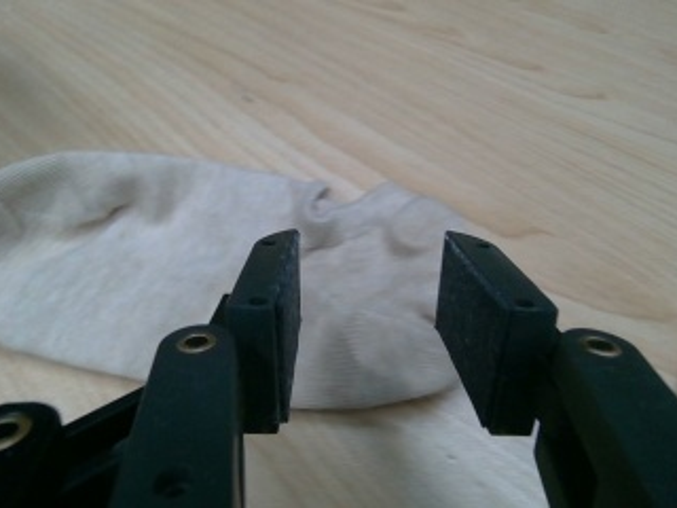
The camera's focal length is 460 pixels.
Depth of pixel x=233, y=174 from the viewer?
(A) 17.6 cm
(B) 43.7 cm
(C) 68.9 cm
(D) 27.7 cm
A
Between pixel x=66, y=176 and pixel x=496, y=227, how far is it?
(A) 15.7 cm
(B) 23.4 cm
A
What's the depth of pixel x=635, y=138 in this frame?
(A) 36.2 cm
(B) 20.2 cm
B
How do pixel x=9, y=62 and pixel x=132, y=288 compare, which is closer to the camera?
(A) pixel x=132, y=288
(B) pixel x=9, y=62
A
Report the depth value at pixel x=496, y=227.
(A) 141.6 cm
(B) 17.0 cm
(C) 69.9 cm
(D) 34.5 cm
B
quick q: pixel x=66, y=176 under 30 cm from the cam?
(A) No
(B) Yes
B
